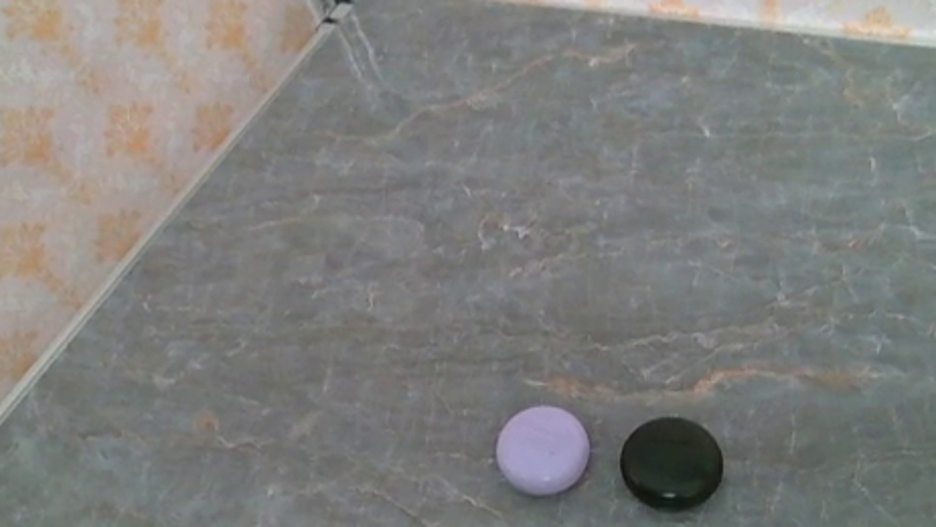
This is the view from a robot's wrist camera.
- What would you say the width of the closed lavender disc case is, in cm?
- 4.9cm
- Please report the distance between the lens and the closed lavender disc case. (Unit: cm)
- 42.0cm
